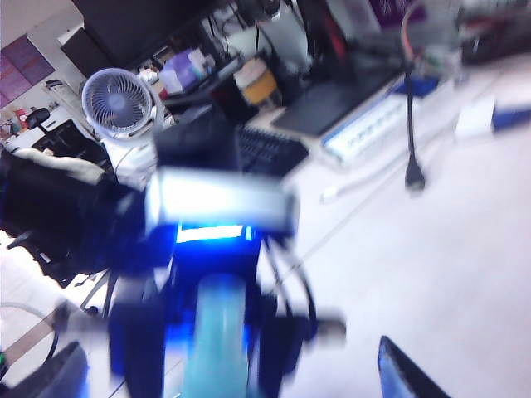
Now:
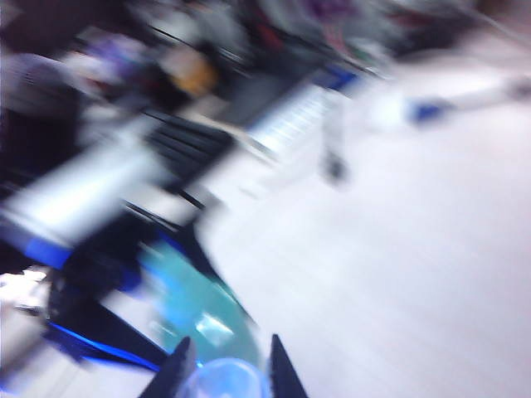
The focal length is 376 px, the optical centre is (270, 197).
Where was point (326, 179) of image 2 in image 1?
[401, 186]
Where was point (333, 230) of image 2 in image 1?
[416, 236]
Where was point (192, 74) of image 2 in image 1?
[263, 87]
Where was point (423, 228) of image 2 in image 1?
[514, 236]
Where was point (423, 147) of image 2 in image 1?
[510, 154]
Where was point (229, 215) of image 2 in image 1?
[306, 222]
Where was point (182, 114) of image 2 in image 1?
[253, 128]
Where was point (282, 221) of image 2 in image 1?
[361, 228]
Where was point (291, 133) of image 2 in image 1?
[366, 142]
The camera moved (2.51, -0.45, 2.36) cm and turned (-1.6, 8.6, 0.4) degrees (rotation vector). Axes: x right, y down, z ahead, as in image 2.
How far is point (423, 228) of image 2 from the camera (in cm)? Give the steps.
In image 1: (514, 236)
Lens distortion: small
Corrected for the turn = (514, 236) rotated by (1.6, -8.6, -0.4) degrees = (440, 221)
Disparity in x = 440 − 423 = 17 px
Pixels from centre = 440 − 270 = 170 px
Depth = (focal length × move right − pixels from centre × move ahead) ÷ disparity = (376 × 2.51 − 170 × 2.36) ÷ 17 = (943.76 − 401.2) ÷ 17 = 542.56 ÷ 17 = 31.9 cm
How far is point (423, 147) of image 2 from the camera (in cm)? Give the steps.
In image 1: (510, 154)
Lens distortion: small
Corrected for the turn = (510, 154) rotated by (1.6, -8.6, -0.4) degrees = (437, 146)
Disparity in x = 437 − 423 = 14 px
Pixels from centre = 437 − 270 = 167 px
Depth = (focal length × move right − pixels from centre × move ahead) ÷ disparity = (376 × 2.51 − 167 × 2.36) ÷ 14 = (943.76 − 394.12) ÷ 14 = 549.64 ÷ 14 = 39.3 cm
